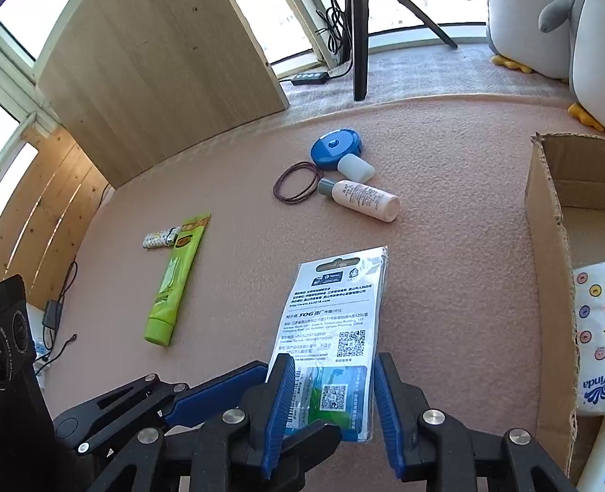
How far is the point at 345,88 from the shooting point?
13.89 inches

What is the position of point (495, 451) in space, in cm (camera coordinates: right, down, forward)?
(5.2, 5.5, 5.1)

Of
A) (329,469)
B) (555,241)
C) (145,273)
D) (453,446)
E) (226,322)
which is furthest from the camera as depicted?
(145,273)

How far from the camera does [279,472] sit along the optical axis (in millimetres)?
73

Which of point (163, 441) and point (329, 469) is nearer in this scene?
point (163, 441)

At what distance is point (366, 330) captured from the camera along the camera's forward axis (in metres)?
0.124

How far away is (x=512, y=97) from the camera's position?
217 millimetres

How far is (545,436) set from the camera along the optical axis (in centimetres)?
7.7

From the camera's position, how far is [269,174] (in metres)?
0.313

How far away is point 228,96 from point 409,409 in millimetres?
446

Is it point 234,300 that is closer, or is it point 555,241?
point 555,241

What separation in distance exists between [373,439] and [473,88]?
0.354 metres

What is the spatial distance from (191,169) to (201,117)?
3.56 inches

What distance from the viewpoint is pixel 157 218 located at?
408mm

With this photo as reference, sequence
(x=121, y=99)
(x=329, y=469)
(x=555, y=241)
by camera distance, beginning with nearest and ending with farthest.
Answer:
(x=555, y=241) < (x=329, y=469) < (x=121, y=99)

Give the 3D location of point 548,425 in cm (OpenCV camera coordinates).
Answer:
(11.2, 7.9, 7.7)

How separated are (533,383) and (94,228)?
0.847 meters

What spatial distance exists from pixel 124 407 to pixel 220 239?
203 millimetres

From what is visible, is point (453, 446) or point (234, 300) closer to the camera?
point (453, 446)

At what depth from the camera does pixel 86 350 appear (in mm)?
356

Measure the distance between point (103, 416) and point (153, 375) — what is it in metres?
0.043

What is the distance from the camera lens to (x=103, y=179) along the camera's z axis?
0.698 m

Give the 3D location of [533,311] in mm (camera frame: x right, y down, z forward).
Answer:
(137, 34, 129)
